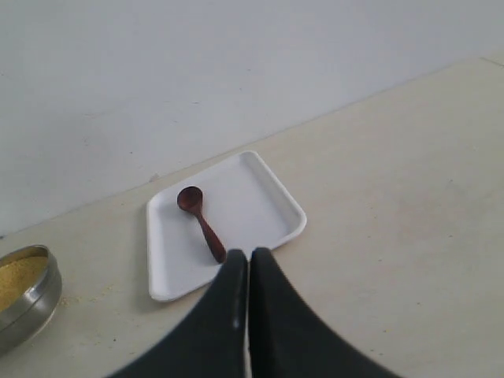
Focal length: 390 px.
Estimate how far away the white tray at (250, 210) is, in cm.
50.3
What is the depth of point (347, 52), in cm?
61.9
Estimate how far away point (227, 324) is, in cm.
7.6
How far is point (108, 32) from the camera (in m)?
0.58
